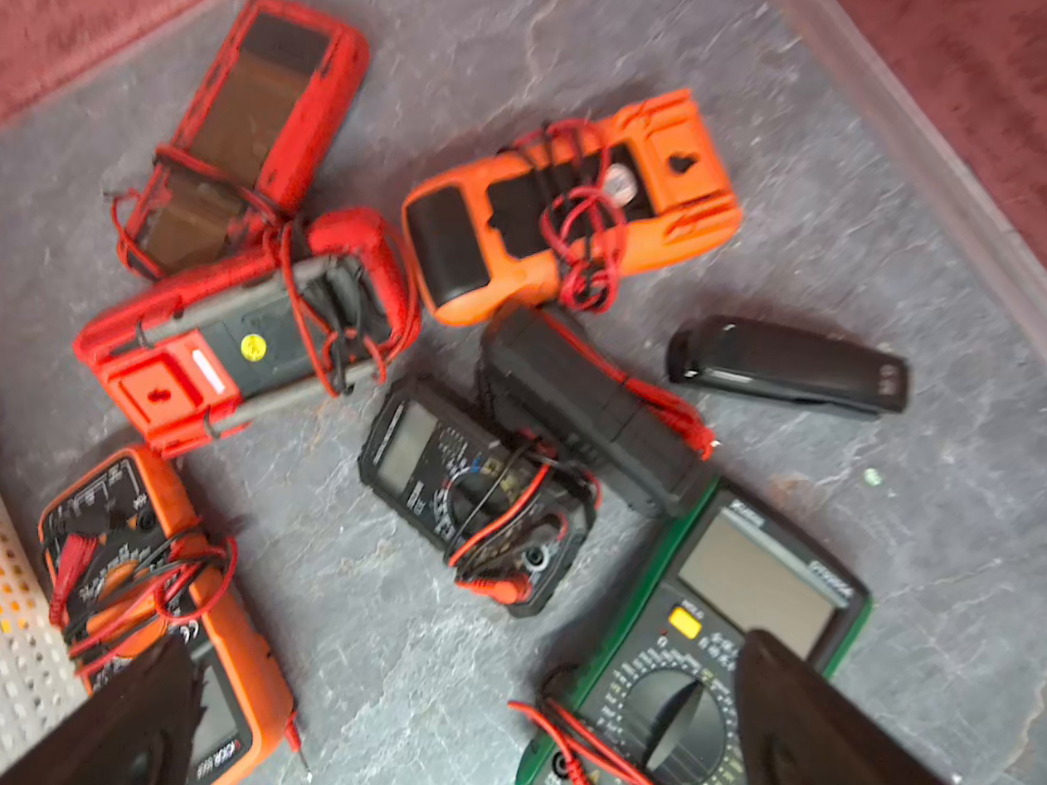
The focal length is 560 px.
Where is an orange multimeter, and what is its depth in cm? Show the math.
Pixel: (124, 507)
Edges: (73, 485), (259, 764)
Apparent size = sqrt((259 - 73)^2 + (764 - 485)^2) = 335 px
Physical size ≈ 17.2 cm
Depth = focal length * physical size / apparent size = 560 * 17.2 / 335 = 28.8 cm
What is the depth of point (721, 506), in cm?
26.8
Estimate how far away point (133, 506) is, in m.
0.304
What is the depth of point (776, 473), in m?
0.293
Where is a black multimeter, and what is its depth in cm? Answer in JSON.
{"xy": [440, 466], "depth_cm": 28.1}
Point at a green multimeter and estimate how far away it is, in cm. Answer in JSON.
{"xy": [738, 576], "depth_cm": 26.2}
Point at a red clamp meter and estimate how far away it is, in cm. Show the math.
Pixel: (241, 158)
Edges: (187, 111), (306, 191)
Apparent size = sqrt((306 - 187)^2 + (191 - 111)^2) = 143 px
Physical size ≈ 8.5 cm
Depth = focal length * physical size / apparent size = 560 * 8.5 / 143 = 33.3 cm
